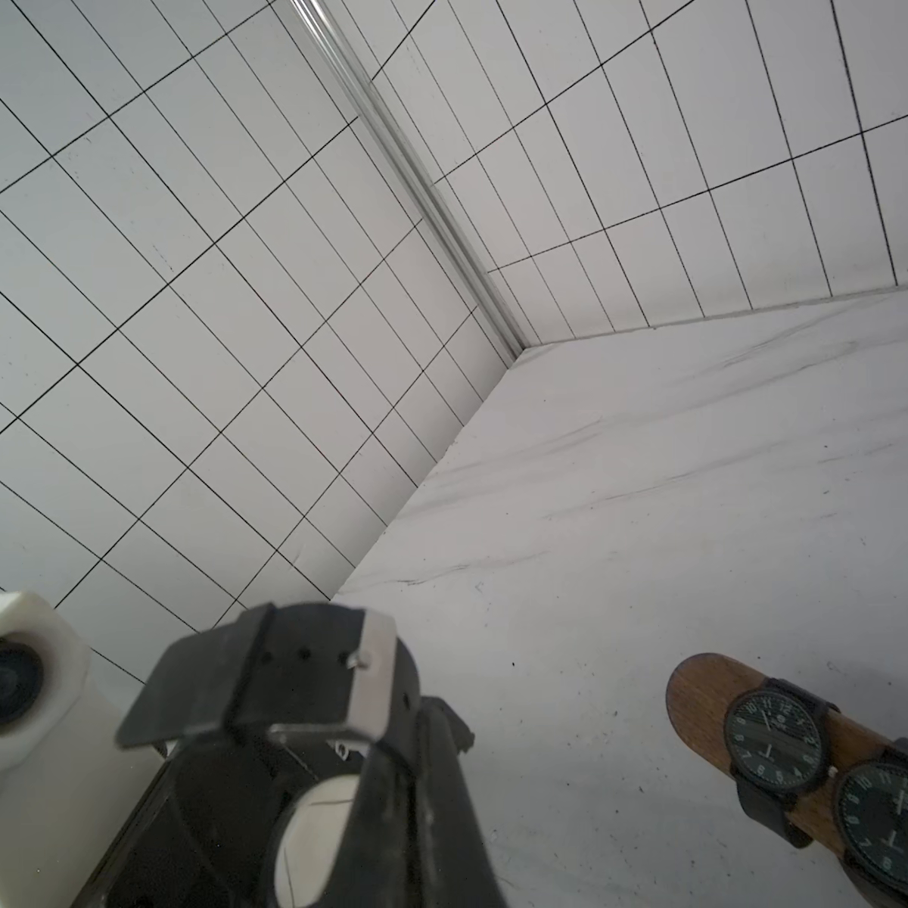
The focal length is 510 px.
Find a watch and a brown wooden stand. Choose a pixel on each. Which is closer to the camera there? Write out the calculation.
Watch: pixel (778, 745), depth ≈ 23.2 cm
Brown wooden stand: pixel (713, 679), depth ≈ 27.0 cm
Compare the depths: 23.2 < 27.0
Closer to the camera: watch
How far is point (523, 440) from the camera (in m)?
0.715
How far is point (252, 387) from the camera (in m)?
0.730
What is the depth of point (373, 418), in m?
0.825
